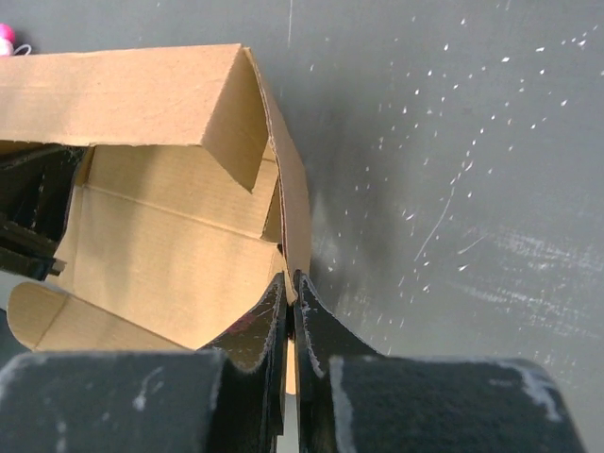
camera to the surface at (113, 59) distance pls
Report lengths in mm.
Answer: Roughly 170 mm.
Please determine how far apart the surface at (549, 318) and the surface at (300, 127) are. Report lengths in mm.
Answer: Roughly 175 mm.
please estimate depth for the surface at (541, 219)
Report lengths in mm.
Answer: Roughly 189 mm.
distance from camera to the surface at (300, 127)? Report lengths in mm.
Answer: Roughly 232 mm.
